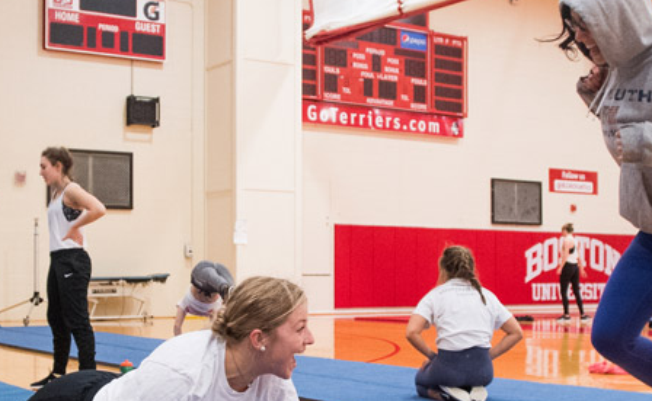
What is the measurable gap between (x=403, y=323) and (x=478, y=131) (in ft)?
15.8

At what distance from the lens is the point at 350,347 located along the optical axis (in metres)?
8.81

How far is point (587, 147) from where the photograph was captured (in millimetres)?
17692

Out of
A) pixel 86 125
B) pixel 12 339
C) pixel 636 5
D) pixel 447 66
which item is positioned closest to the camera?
pixel 636 5

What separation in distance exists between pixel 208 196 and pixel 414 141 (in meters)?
3.72

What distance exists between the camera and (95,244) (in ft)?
43.1

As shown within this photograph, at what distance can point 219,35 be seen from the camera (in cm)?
1378

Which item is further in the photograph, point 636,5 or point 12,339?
point 12,339

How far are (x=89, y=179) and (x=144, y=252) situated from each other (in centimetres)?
123

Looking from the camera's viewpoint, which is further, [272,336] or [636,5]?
[636,5]

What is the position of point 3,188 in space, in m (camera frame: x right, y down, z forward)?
(-4.07, -0.14, 12.61)

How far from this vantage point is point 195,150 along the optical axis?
1392 centimetres

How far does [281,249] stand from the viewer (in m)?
13.4

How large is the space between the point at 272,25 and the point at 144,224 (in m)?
3.29

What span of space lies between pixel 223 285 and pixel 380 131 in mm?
10267

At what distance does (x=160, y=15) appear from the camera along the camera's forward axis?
1379cm

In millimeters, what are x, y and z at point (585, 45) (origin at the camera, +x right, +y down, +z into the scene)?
(694, -413, 2549)

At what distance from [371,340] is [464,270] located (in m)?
4.67

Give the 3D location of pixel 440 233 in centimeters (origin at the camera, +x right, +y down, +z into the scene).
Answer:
(190, 55, 1584)

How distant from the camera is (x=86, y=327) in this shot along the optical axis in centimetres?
559

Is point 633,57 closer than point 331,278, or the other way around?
point 633,57

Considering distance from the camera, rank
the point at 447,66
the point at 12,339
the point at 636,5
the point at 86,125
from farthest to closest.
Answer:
the point at 447,66 > the point at 86,125 > the point at 12,339 > the point at 636,5

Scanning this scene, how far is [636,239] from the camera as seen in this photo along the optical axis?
257 centimetres
